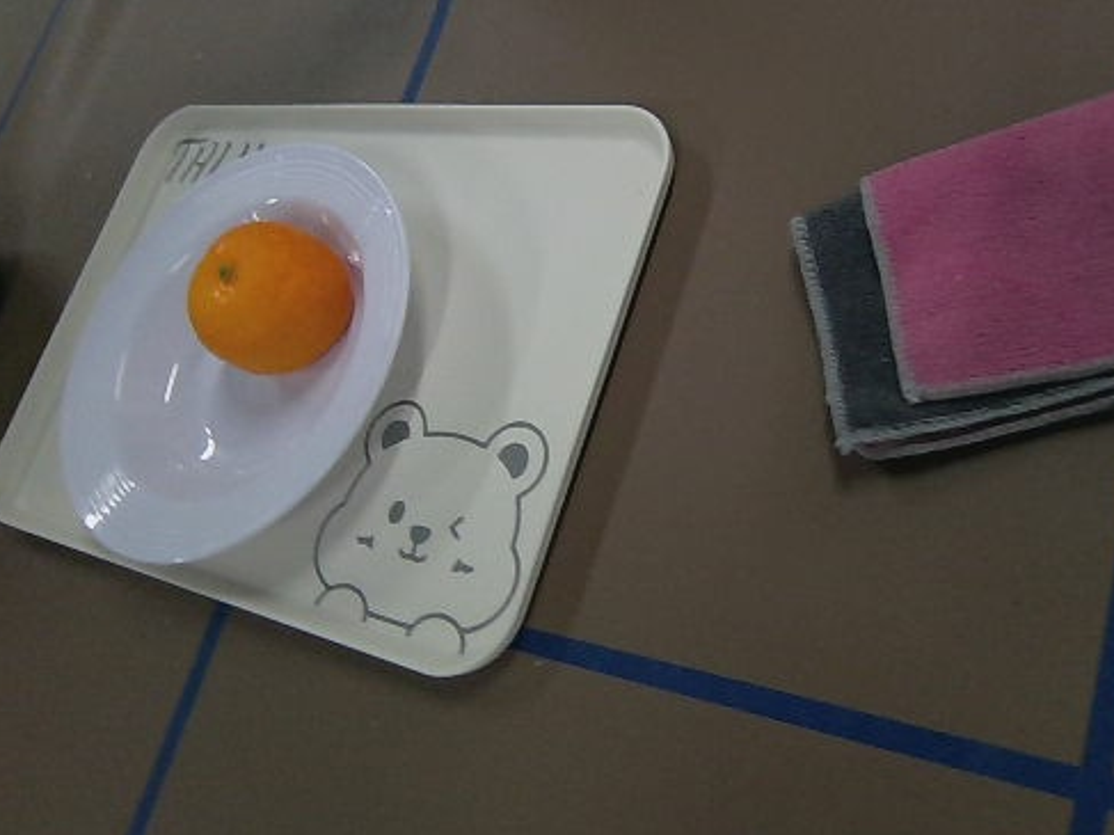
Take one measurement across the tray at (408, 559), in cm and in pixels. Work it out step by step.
True size ~ 26.4 cm
Edge pixels: (235, 604), (411, 106)
Apparent size = sqrt((411 - 235)**2 + (604 - 106)**2) = 528 px
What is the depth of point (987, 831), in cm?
33.1
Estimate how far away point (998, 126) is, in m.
0.42
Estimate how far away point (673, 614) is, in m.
0.40
